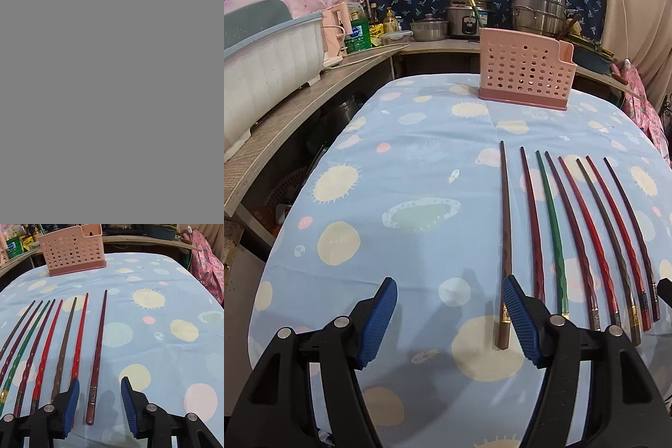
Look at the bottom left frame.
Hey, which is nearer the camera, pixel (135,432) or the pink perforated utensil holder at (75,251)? Should be pixel (135,432).
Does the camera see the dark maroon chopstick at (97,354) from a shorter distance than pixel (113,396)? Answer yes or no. no
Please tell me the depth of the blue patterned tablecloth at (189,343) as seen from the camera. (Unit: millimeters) The camera is 175mm from the blue patterned tablecloth at (189,343).
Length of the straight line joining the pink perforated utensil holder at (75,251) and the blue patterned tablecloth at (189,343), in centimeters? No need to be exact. It's about 37cm.
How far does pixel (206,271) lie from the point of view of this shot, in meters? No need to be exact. 0.74m or so.
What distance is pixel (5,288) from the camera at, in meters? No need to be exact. 0.42m, roughly.
